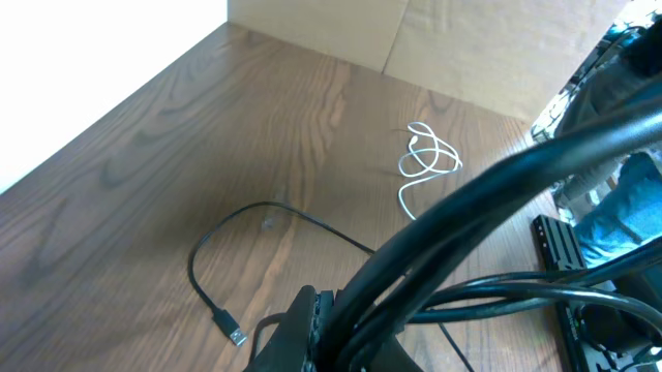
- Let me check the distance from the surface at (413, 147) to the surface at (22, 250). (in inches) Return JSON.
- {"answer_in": 23.6}
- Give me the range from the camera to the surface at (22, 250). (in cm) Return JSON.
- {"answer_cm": 36.3}
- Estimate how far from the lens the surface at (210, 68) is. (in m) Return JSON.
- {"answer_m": 0.681}
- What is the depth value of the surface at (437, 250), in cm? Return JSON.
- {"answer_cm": 5.8}
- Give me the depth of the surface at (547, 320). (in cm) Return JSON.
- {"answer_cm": 46.4}
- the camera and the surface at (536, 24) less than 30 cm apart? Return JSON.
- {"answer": false}
